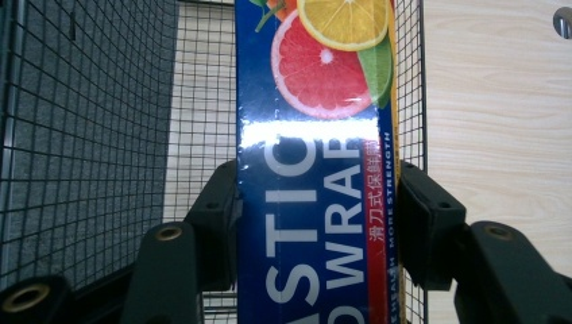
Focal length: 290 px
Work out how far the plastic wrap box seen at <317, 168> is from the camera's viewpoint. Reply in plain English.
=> The plastic wrap box seen at <317, 168> appears at a camera distance of 0.071 m.
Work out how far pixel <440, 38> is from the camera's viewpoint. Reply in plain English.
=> Pixel <440, 38> appears at a camera distance of 0.394 m.
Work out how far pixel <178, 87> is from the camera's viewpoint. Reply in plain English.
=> Pixel <178, 87> appears at a camera distance of 0.343 m.
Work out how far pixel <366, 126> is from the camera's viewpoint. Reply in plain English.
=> Pixel <366, 126> appears at a camera distance of 0.072 m.
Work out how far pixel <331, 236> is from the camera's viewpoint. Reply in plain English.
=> Pixel <331, 236> appears at a camera distance of 0.069 m.
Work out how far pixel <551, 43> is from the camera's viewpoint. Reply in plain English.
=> Pixel <551, 43> appears at a camera distance of 0.418 m.
